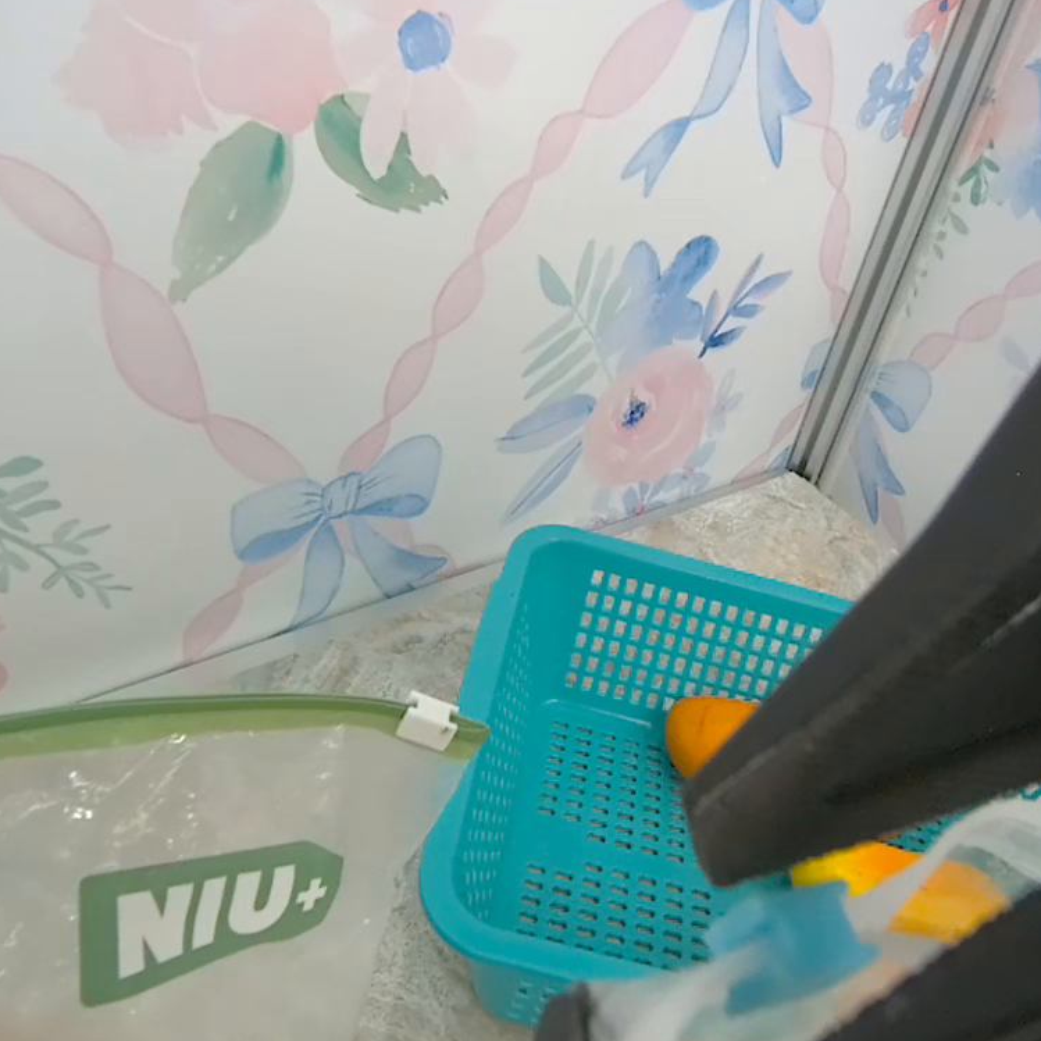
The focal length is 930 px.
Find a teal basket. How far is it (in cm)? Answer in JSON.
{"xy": [564, 890], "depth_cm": 49.4}
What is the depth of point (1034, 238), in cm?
74.4
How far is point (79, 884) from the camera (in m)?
0.20
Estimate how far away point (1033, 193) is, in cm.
73.7
